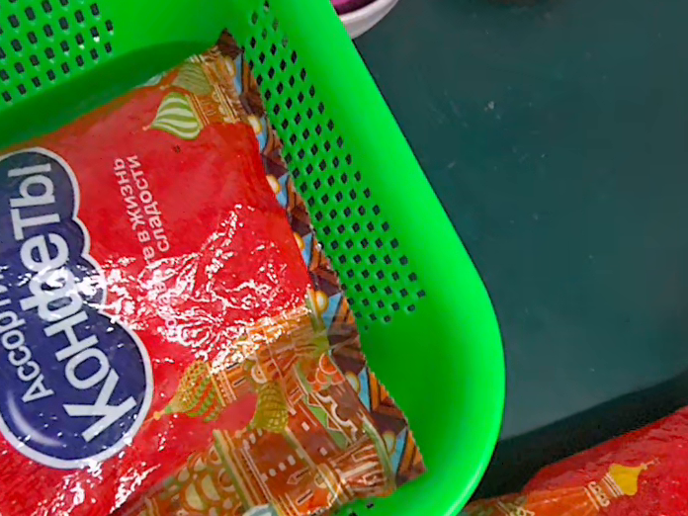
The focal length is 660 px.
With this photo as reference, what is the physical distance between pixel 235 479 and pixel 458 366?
0.10m

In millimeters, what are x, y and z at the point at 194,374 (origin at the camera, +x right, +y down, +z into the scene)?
(-60, 44, 259)

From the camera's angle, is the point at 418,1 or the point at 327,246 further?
the point at 418,1

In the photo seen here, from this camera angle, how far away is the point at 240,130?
0.925ft

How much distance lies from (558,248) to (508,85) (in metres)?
0.09

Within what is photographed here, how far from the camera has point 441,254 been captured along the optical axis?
250 millimetres

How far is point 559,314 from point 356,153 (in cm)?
16.6

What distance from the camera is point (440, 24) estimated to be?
37.3 cm

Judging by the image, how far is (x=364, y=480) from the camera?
24.6cm

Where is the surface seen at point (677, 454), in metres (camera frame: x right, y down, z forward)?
(0.166, 0.093, 0.330)

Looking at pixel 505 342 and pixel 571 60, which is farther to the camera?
pixel 571 60

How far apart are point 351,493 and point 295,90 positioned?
0.15 metres

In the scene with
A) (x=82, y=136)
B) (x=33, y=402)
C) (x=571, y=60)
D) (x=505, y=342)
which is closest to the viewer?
(x=33, y=402)

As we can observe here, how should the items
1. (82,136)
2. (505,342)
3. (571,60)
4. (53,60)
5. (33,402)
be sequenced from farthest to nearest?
(571,60) → (505,342) → (53,60) → (82,136) → (33,402)

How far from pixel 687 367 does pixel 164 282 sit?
28.7 cm

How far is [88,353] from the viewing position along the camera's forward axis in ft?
0.82

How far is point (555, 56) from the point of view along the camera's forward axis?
38.4cm

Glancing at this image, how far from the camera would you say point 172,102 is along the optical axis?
0.28 m

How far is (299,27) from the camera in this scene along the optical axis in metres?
0.26

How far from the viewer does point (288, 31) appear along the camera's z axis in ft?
0.86

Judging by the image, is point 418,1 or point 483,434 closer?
point 483,434

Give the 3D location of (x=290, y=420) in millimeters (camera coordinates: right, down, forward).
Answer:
(-22, 61, 260)

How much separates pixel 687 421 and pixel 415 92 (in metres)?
0.21
